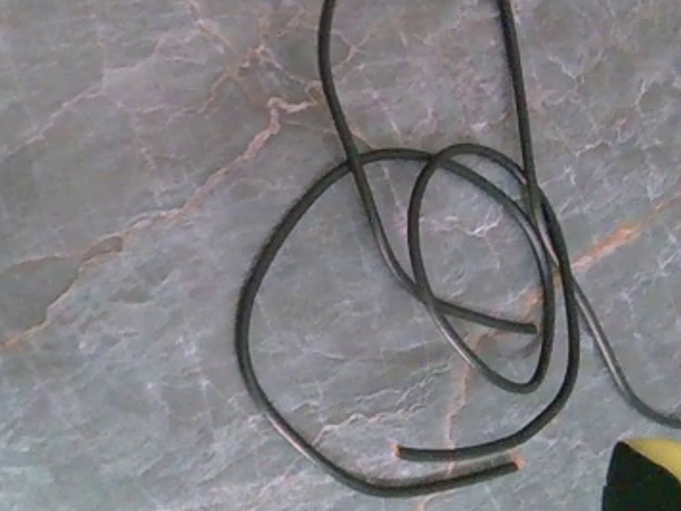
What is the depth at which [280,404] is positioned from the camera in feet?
0.686

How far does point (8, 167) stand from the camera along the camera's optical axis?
0.171 m

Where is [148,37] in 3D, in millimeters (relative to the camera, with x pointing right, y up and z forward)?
(-49, 55, 184)

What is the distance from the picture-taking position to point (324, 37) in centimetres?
19.1

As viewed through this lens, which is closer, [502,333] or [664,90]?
[502,333]

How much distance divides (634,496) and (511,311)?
6.03 inches

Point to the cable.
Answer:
[245, 314]

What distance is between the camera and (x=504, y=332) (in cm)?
24.2

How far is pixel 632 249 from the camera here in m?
0.264

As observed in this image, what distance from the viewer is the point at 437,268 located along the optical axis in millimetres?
229

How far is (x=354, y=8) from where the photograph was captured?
21.0 cm

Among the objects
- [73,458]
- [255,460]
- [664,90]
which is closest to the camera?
[73,458]

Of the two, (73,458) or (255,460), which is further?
(255,460)

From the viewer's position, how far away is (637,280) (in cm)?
26.6

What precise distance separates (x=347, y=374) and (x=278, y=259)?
1.55 inches

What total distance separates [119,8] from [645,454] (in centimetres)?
15.3

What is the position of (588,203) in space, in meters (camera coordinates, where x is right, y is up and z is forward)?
(0.080, 0.017, 0.254)

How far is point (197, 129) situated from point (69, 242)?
0.143 feet
